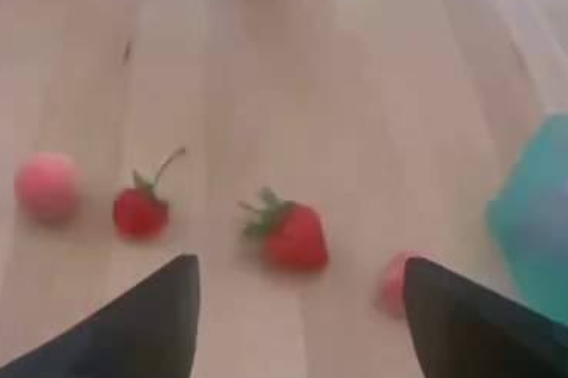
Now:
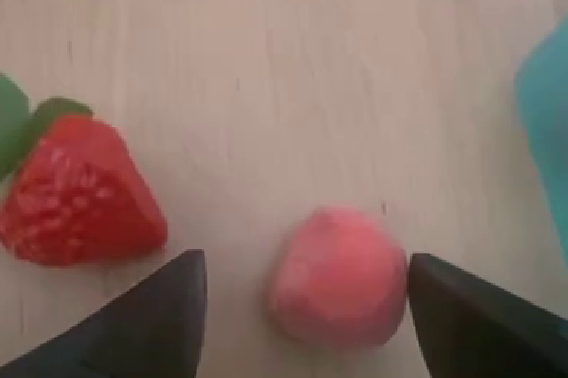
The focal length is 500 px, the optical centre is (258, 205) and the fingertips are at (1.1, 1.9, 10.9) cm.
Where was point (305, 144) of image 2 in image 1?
[385, 231]
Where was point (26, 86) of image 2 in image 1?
[279, 195]
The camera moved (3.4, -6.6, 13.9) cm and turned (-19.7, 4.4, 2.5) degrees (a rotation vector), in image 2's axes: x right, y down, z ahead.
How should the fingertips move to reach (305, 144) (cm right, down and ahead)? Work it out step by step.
Match in image 1: (385, 231)
Lens distortion: small
With the camera's turn undone = (385, 231) rotated by (19.7, -4.4, -2.5) degrees = (346, 51)
Parallax in y = 51 − 144 = -93 px
Pixels from centre = 51 − 205 = -154 px
Depth = (focal length × move down − pixels from centre × move ahead) ÷ parallax = (500 × (-6.6) − (-154) × 13.9) ÷ (-93) = (-3300 − (-2140.6)) ÷ (-93) = -1159.4 ÷ (-93) = 12.5 cm
Right of the camera = (x − centre x) × depth ÷ focal length = (305 − 258) × 12.5 ÷ 500 = 1.2 cm
Down from the camera = (y − centre y) × depth ÷ focal length = (144 − 205) × 12.5 ÷ 500 = -1.5 cm
Offset = (right, down, depth) − fingertips = (1.2, -1.5, 12.5) − (1.1, 1.9, 10.9) = (0.1, -3.4, 1.6) cm
Between the fingers? no
